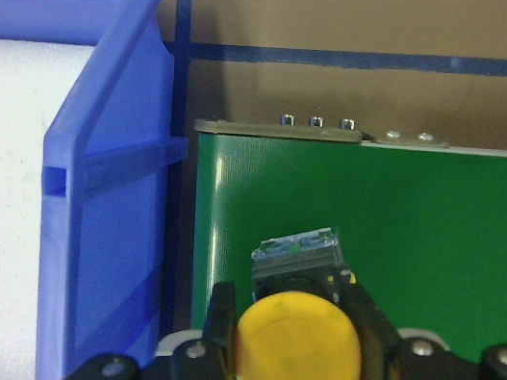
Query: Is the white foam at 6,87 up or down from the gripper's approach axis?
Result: up
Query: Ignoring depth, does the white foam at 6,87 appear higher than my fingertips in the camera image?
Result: yes
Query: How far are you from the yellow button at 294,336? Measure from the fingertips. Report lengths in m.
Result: 0.027 m
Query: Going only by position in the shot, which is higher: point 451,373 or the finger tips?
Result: the finger tips
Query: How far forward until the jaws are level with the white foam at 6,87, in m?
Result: 0.122 m
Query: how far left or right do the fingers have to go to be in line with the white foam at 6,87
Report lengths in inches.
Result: left by 6.5 in
